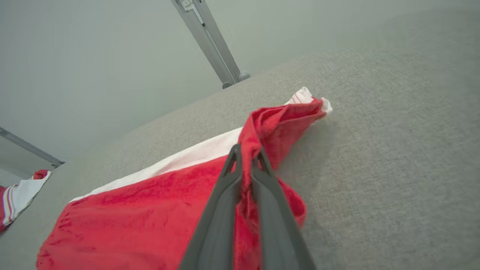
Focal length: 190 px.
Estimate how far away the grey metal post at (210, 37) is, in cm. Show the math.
Actual span ≈ 7.4 cm
Opposite edges: (199, 45), (220, 32)
Span in the image = √((220 − 199)² + (45 − 32)²) = 25 px
Distance = focal length × actual span ÷ span in the image = 190 × 7.4 ÷ 25 = 56.2 cm
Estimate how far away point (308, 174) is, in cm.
16.0
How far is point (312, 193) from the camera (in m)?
0.149
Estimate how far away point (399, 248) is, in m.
0.107
